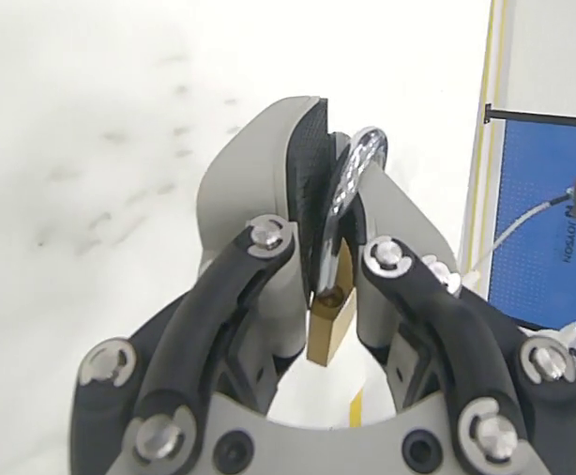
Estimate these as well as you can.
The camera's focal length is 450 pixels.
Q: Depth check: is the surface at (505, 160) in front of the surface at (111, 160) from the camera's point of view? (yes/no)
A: No.
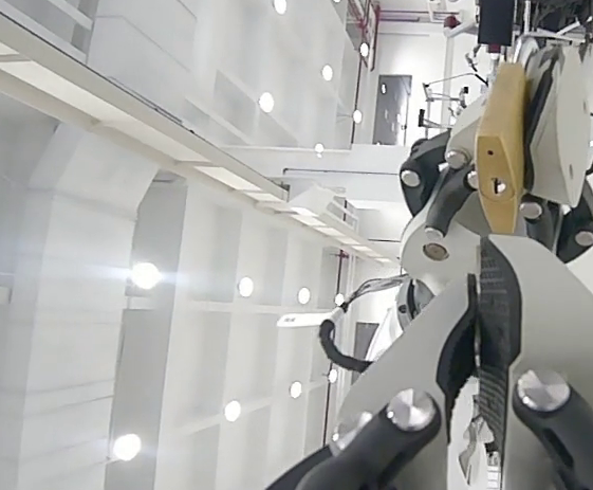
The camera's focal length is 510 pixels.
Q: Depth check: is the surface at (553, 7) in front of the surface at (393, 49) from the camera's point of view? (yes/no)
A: Yes.
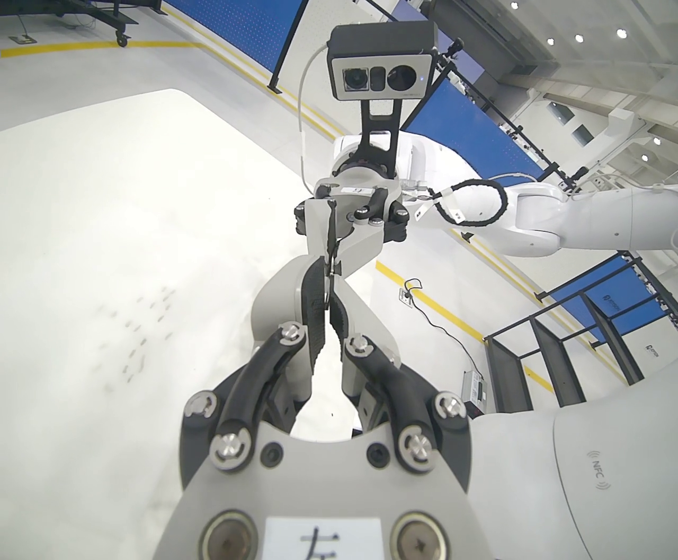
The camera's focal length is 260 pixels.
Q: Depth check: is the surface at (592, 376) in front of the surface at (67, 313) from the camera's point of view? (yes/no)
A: No.
